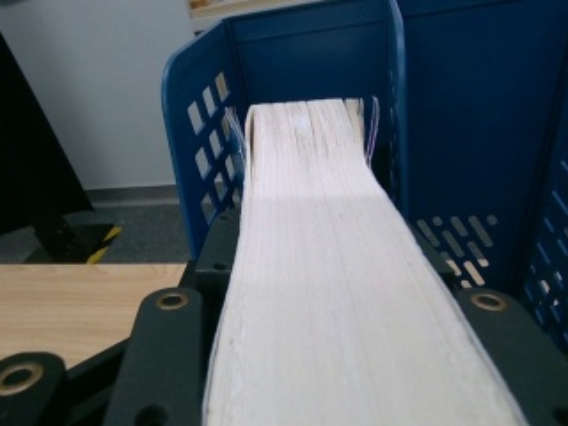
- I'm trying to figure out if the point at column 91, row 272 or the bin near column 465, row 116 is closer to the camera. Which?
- The bin near column 465, row 116.
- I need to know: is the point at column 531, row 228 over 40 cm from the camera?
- No.
